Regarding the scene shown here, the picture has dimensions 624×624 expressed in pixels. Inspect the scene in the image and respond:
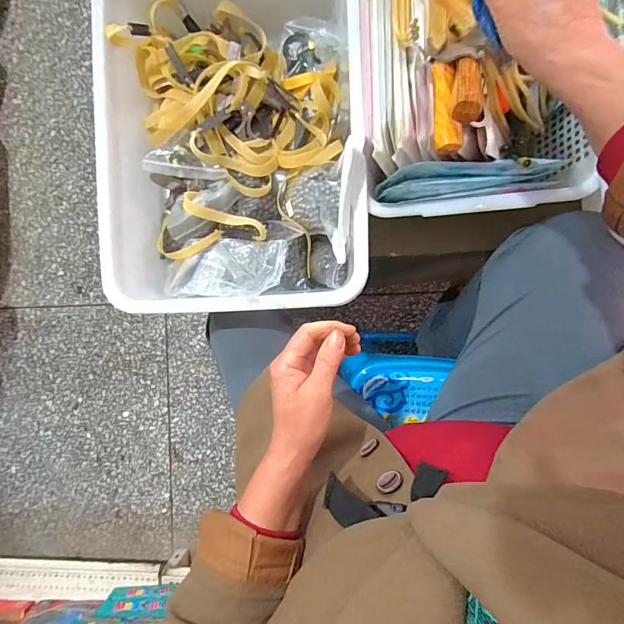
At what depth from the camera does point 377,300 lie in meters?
1.06

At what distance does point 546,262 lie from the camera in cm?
47.5

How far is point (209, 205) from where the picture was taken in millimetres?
590

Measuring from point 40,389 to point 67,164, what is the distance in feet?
2.18

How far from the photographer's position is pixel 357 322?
1056 mm

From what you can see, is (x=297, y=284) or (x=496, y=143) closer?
(x=496, y=143)

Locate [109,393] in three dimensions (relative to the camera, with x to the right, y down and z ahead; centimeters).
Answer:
(-57.8, 23.2, 110.6)

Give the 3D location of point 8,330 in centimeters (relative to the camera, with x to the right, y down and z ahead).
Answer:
(-89.4, 5.4, 113.7)

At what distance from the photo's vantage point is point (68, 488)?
109.3 centimetres

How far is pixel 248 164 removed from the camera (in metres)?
0.59

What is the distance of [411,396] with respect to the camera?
60.2 centimetres

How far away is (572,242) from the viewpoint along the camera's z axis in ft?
1.54

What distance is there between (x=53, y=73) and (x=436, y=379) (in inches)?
54.57

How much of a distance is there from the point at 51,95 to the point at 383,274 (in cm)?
111.2

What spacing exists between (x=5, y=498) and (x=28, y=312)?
21.40 inches

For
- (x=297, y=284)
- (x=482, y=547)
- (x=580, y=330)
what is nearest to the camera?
(x=482, y=547)

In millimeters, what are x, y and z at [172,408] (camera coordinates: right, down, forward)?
(-389, 268, 1086)

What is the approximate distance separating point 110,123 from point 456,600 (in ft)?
2.11

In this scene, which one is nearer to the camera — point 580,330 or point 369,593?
point 369,593

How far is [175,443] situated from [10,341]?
1.890 feet

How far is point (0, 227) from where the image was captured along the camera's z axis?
1128mm

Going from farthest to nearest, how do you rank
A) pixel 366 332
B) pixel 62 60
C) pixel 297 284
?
pixel 62 60 > pixel 366 332 > pixel 297 284

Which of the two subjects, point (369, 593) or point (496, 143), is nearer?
point (369, 593)
